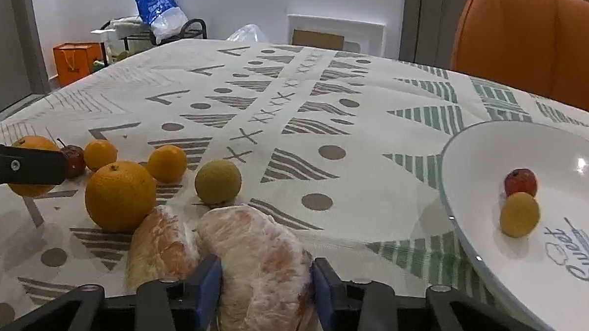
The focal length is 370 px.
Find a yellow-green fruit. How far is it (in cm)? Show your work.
Pixel: (218, 181)
Edges: (195, 187), (240, 176)
Apparent span = sqrt((240 - 195)**2 + (187 - 176)**2) = 46 px
Physical span ~ 2.7 cm
Distance from the camera = focal length * physical span / apparent span = 370 * 2.7 / 46 = 21.7 cm
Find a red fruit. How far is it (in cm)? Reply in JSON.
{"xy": [519, 181], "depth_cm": 19.2}
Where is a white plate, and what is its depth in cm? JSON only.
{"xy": [584, 187], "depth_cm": 19.6}
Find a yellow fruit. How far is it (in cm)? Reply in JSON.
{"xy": [122, 191], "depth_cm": 18.5}
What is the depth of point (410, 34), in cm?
145.1
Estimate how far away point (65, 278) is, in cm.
16.9
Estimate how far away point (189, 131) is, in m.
0.277
